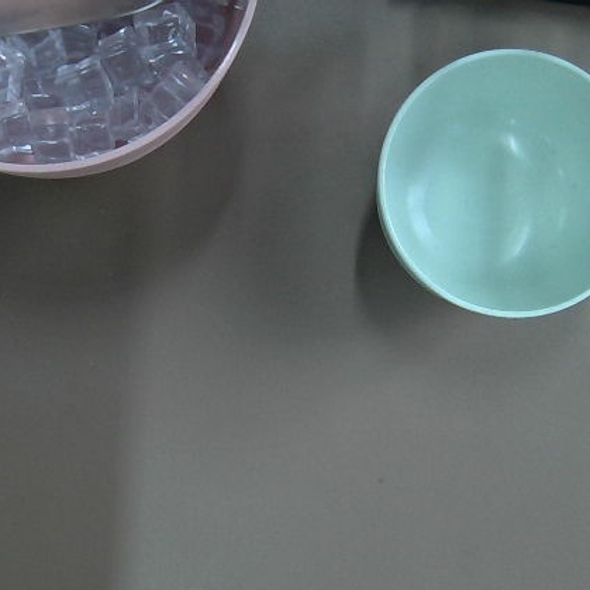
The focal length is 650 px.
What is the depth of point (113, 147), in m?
0.320
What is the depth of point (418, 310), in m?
0.378
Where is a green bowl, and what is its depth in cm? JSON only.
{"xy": [514, 179], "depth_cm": 37.2}
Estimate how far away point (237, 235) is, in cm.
37.6
